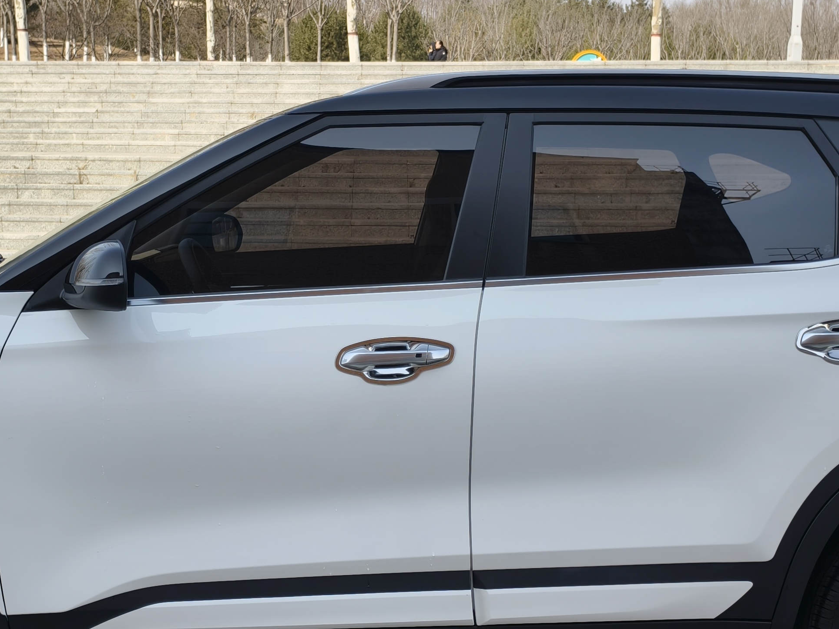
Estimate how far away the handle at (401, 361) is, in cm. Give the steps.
Opposite edges: (336, 366), (453, 352)
True size ≈ 25.7 cm
Size in pixels = √((453 − 336)² + (366 − 352)²) = 118 px
Focal length ≈ 1180 px
Depth = focal length × true size ÷ size in pixels = 1180 × 25.7 ÷ 118 = 257.0 cm
